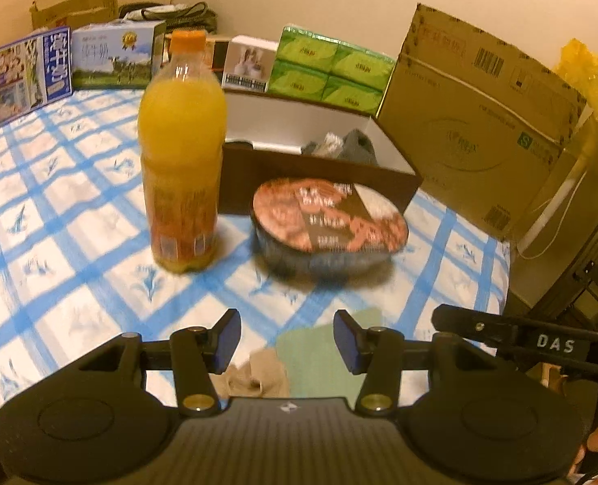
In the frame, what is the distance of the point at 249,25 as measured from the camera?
1.185 m

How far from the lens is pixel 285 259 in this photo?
1.139 ft

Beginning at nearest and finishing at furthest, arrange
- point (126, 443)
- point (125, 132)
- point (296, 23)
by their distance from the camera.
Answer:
point (126, 443)
point (125, 132)
point (296, 23)

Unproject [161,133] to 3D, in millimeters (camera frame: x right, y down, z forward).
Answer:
(-117, -94, 229)

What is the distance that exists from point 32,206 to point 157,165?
30.8cm

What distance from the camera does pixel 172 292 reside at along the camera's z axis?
33.4 centimetres

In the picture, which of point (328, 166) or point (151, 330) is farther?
point (328, 166)

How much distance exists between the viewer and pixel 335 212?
377 mm

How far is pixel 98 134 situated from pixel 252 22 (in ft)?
3.540

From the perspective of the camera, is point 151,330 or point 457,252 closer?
point 151,330

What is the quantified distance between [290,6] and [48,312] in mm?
1400

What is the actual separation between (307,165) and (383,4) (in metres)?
0.977

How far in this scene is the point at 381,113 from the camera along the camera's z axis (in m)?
0.625

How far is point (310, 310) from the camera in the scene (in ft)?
1.201

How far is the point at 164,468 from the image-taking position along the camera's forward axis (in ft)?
0.125

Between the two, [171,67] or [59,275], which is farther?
[59,275]

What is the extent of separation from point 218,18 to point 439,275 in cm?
159.1

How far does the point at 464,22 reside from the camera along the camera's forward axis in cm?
40.6

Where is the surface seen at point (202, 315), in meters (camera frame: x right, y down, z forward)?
(-0.108, 0.083, 0.324)

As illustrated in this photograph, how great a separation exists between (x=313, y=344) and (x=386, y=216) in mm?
201

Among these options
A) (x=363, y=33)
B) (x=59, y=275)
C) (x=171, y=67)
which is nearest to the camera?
(x=171, y=67)

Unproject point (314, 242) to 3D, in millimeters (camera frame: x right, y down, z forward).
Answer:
(17, -1, 327)

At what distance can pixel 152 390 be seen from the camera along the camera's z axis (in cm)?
24.7
